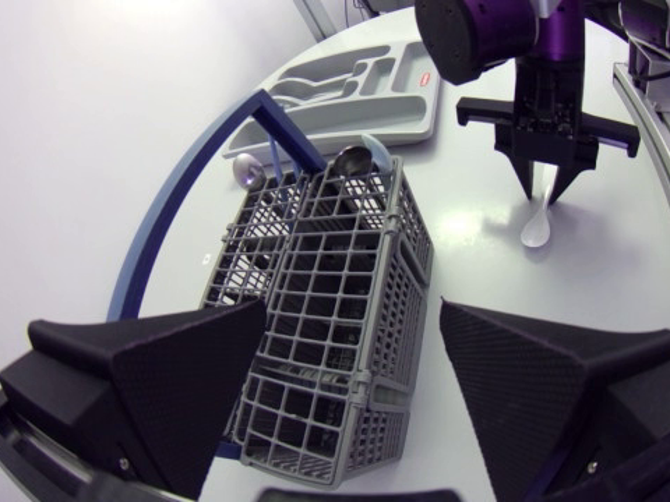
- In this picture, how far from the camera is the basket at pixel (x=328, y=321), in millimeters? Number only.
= 175
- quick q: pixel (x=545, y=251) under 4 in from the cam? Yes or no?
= No.
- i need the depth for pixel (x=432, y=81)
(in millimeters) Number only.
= 394
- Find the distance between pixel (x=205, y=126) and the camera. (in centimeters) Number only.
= 75.9
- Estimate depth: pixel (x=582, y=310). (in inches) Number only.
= 7.9
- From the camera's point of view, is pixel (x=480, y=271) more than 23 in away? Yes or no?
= No.
